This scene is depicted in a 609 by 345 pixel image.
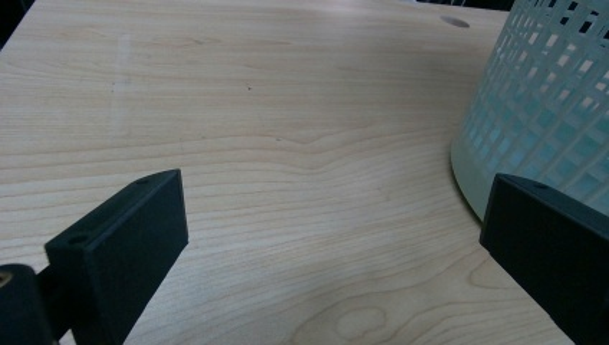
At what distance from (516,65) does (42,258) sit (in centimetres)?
24.3

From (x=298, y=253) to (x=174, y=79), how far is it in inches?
6.86

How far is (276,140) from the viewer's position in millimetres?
212

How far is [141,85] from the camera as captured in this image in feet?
0.755

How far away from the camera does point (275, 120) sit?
0.228 m

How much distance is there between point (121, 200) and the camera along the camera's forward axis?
0.071m

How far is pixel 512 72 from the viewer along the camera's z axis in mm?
165

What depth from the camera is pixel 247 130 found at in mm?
214

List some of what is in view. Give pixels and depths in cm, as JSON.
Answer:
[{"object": "basket", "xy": [546, 108], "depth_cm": 14.4}]

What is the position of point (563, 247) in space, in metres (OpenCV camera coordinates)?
(0.058, 0.017, 0.069)

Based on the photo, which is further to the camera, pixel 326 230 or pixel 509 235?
pixel 326 230

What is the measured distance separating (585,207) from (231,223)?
136 mm

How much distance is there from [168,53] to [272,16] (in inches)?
6.17

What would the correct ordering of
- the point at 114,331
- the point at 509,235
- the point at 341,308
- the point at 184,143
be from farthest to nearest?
the point at 184,143
the point at 341,308
the point at 509,235
the point at 114,331

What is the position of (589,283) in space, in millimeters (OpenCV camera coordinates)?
(59, 23, 64)

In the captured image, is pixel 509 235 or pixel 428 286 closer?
pixel 509 235

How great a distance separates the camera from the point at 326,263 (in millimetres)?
152

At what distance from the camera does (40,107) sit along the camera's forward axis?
7.69 inches
